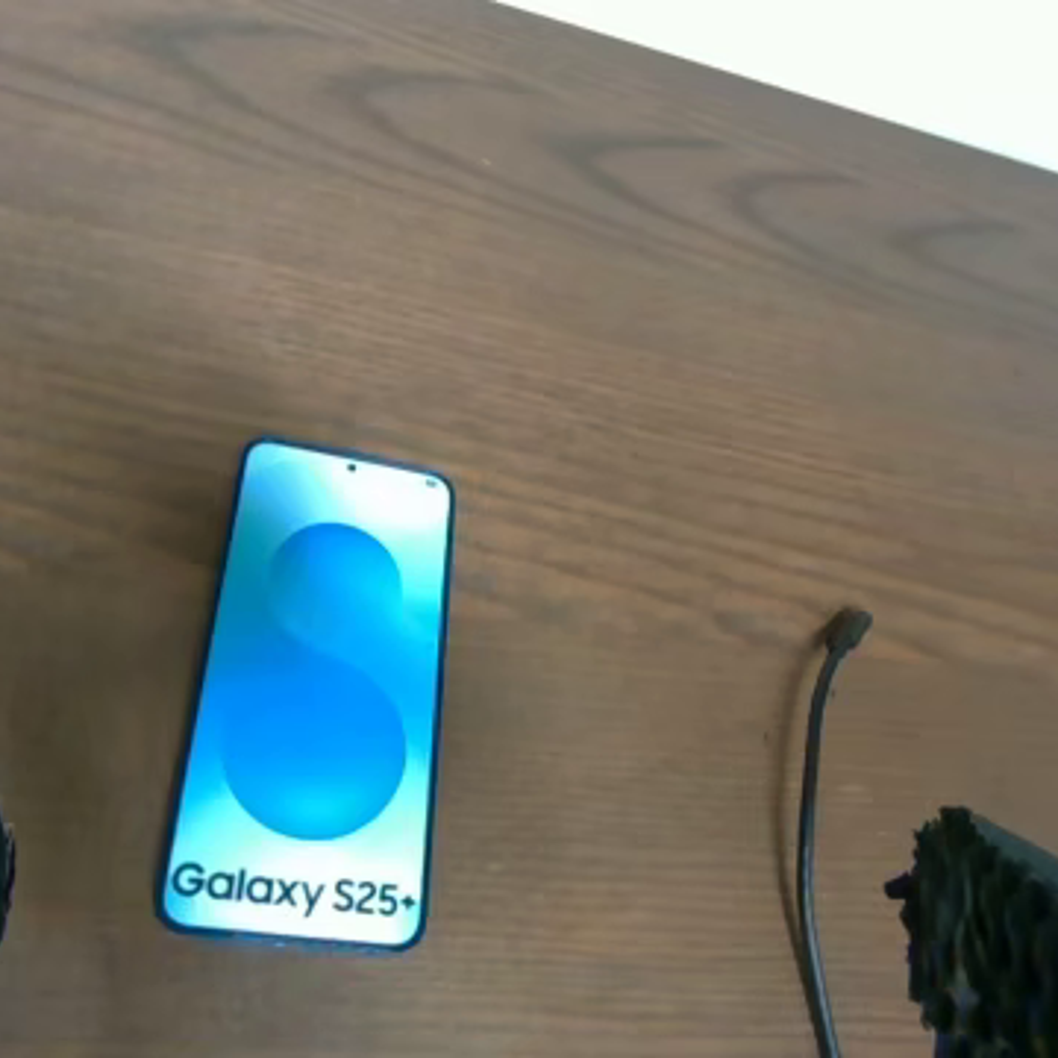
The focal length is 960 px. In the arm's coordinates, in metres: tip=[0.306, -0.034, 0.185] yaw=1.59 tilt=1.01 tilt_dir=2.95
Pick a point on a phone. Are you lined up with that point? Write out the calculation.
Phone: pixel (295, 865)
Going straight down, the gripper lands at: (220, 996)
Error right in the picture ≈ 0.016 m
Error up in the picture ≈ 0.034 m
Picture right, in the arm's axes = (cos(yaw), sin(yaw)) = (cos(1.59), sin(1.59)) = (-0.019, 1.000)
Picture up, in the arm's axes = (-sin(yaw), cos(yaw)) = (-1.000, -0.019)
Move = error right × picture right + error up × picture up = 0.016 × (-0.019, 1.000) + 0.034 × (-1.000, -0.019) = (-0.034, 0.015) m
New position = tip + move = (0.306, -0.034) + (-0.034, 0.015) = (0.272, -0.019) m
Length of the move = √((-0.034)² + 0.015²) = 0.037 m
Lined up (within 0.02 m)? 0.037 ≥ 0.02, so no
